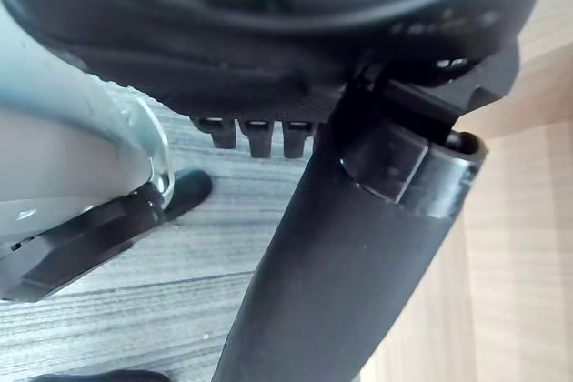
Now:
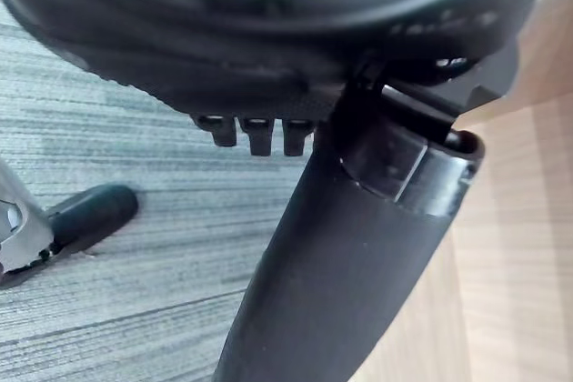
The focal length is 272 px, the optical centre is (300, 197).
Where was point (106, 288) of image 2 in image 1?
[184, 253]
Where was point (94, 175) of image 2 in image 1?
[180, 161]
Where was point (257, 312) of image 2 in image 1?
on the gripper
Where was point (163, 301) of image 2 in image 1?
[225, 269]
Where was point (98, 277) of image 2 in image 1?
[178, 244]
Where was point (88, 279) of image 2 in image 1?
[171, 245]
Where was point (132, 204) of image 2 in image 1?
[208, 186]
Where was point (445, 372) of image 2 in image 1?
[454, 359]
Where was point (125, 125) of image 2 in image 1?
hidden
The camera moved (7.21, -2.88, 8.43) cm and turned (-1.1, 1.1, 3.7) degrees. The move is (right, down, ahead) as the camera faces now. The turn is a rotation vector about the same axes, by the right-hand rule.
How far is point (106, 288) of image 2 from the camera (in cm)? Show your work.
Same point in image 1: (184, 253)
Lens distortion: small
With the camera's turn undone = (184, 253) rotated by (1.1, -1.1, -3.7) degrees = (182, 256)
Parallax in x = 182 - 106 = 76 px
Pixels from centre = 182 - 300 = -118 px
Depth = (focal length × move right - pixels from centre × move ahead) / parallax = (272 × 7.21 - (-118) × 8.43) / 76 = (1961.12 - (-994.74)) / 76 = 2955.86 / 76 = 38.9 cm
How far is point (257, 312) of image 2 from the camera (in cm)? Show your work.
Same point in image 1: it moves with the camera, so can't triangulate
Depth ≈ 6.7 cm
